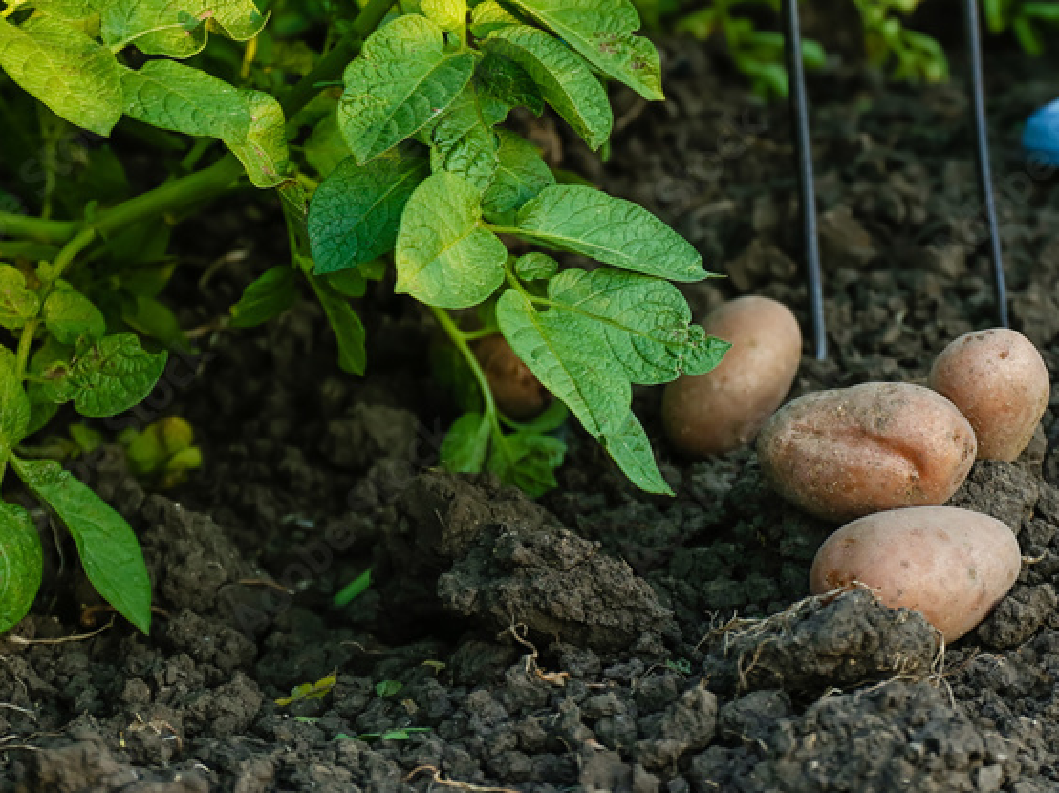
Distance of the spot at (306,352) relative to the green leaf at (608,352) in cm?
36.4
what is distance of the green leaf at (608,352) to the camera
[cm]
86.9
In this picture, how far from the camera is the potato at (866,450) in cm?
96.4
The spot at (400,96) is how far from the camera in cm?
86.4
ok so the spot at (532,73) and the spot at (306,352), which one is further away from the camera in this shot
spot at (306,352)
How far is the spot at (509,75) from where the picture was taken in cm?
90.3
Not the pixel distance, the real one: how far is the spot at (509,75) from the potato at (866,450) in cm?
21.0
